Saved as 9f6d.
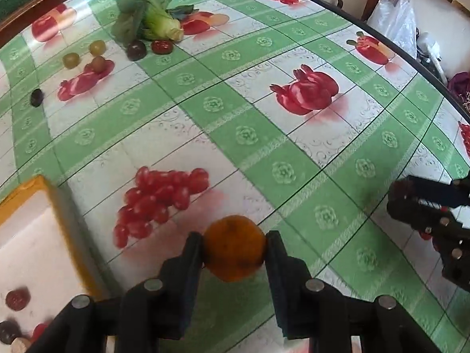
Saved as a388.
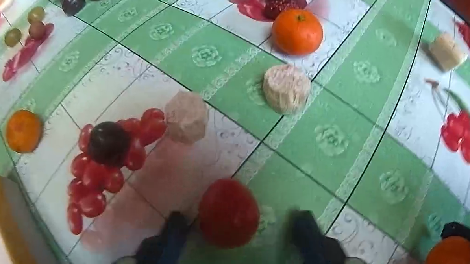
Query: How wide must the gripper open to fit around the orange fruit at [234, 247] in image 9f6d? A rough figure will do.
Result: 3 centimeters.
